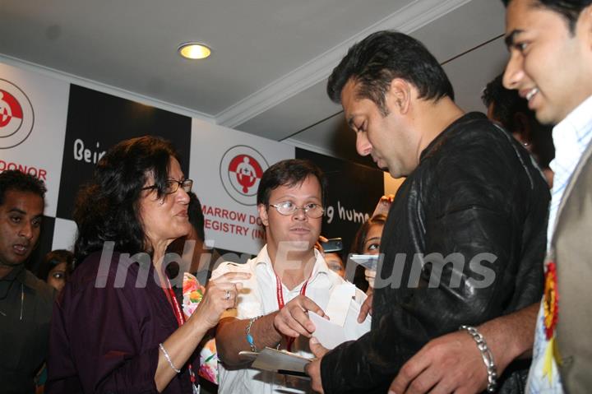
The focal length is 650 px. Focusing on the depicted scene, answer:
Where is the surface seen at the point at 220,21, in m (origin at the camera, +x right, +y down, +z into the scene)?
(-0.53, -1.23, 4.60)

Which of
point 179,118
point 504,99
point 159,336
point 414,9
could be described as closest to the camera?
point 159,336

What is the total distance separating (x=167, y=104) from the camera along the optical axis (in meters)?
5.82

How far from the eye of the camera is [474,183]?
1.49 meters

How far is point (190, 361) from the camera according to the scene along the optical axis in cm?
252

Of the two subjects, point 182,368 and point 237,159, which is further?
point 237,159

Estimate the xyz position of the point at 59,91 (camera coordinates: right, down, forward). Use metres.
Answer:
(-1.80, -0.80, 4.98)

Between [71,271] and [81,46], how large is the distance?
2.87 meters

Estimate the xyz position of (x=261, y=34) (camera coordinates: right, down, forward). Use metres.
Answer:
(-0.25, -1.18, 4.77)

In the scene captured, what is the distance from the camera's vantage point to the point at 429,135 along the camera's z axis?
182 centimetres

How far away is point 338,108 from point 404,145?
3.96 metres

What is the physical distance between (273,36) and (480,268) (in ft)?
12.1

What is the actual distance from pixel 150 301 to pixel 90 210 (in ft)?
1.60

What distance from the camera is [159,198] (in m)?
2.65

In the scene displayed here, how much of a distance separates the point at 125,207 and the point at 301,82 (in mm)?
2981

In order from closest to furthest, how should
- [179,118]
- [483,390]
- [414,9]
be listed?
[483,390] → [414,9] → [179,118]

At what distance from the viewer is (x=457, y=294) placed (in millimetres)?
1430

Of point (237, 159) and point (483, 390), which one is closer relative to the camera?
point (483, 390)

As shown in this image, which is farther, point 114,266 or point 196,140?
point 196,140

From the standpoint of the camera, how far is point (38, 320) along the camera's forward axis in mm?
3668

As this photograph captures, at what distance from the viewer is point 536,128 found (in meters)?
2.85

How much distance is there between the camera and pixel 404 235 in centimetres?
165

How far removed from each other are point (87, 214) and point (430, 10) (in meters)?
2.81
